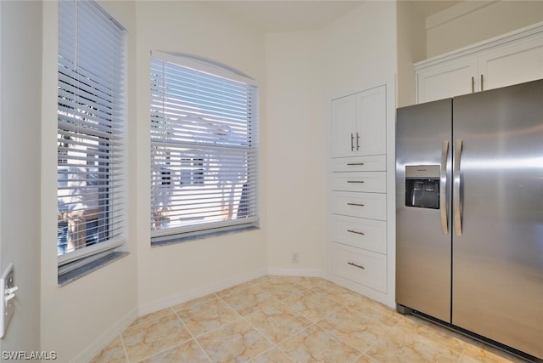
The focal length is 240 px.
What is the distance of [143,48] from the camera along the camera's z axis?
6.88ft

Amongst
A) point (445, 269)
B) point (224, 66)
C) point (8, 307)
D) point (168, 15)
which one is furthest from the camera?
point (224, 66)

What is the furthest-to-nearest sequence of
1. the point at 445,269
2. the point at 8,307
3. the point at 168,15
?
the point at 168,15
the point at 445,269
the point at 8,307

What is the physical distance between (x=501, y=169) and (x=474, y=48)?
45.0 inches

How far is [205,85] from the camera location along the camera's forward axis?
2518 millimetres

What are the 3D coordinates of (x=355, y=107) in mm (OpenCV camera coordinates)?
(877, -767, 2527)

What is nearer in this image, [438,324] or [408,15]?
[438,324]

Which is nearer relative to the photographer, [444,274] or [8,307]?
[8,307]

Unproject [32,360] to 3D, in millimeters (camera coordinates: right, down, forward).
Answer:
(-1084, 809, 1104)

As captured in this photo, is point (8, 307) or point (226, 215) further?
point (226, 215)

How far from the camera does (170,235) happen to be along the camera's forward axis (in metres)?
2.33

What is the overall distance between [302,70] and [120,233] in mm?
2550

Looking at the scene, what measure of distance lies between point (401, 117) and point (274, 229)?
71.0 inches

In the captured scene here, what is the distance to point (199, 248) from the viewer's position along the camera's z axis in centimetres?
242

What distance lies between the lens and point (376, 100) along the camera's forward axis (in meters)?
2.35

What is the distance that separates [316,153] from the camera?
291 centimetres

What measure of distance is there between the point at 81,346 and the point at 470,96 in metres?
3.08

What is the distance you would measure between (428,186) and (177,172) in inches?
86.5

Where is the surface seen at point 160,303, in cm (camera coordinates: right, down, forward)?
(-99, 109, 218)

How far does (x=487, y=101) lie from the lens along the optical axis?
167 centimetres

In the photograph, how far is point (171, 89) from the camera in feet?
7.54

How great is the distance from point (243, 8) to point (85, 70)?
5.50 feet

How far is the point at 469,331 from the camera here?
5.76ft
